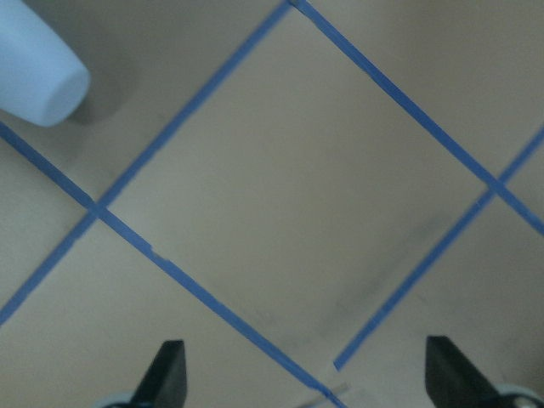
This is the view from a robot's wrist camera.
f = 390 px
Is the spot at [478, 186] in excess of 580mm from the lens?
(a) Yes
(b) No
(b)
Quick one: depth of the spot at [48, 185]?
(a) 542mm
(b) 321mm
(b)
How much distance lies between the spot at [252, 17] and the spot at [59, 214], point to point?
(a) 142mm
(b) 226mm
(b)
Report the depth value at the spot at [59, 214].
(a) 506mm
(b) 323mm
(b)
depth of the spot at [19, 376]
(a) 1557mm
(b) 152mm
(c) 331mm
(d) 717mm
(c)
